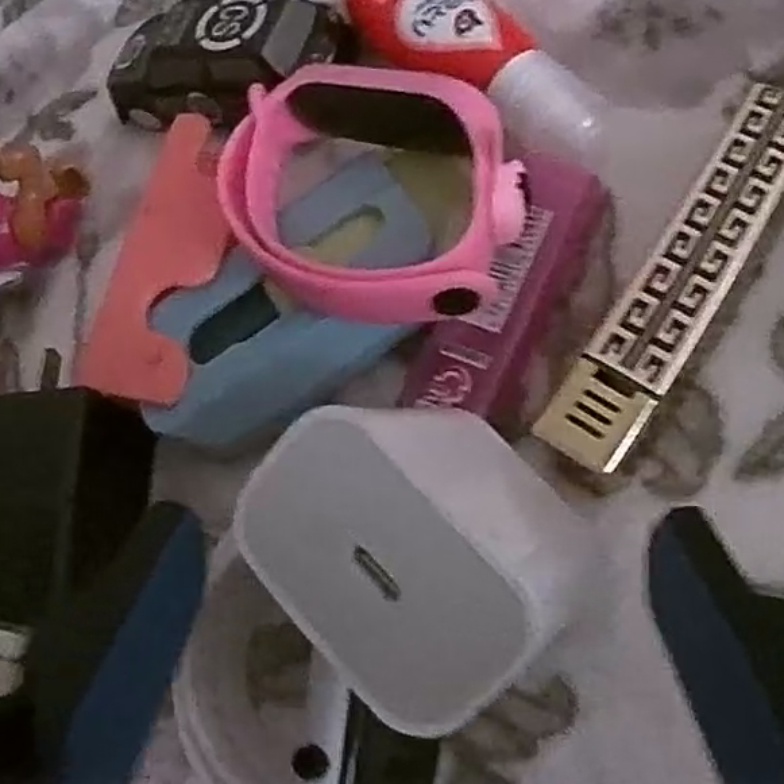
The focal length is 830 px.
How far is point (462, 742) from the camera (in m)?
0.13
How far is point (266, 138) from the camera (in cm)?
16.5
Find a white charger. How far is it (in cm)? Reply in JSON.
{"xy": [406, 540], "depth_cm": 9.6}
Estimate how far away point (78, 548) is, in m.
0.14
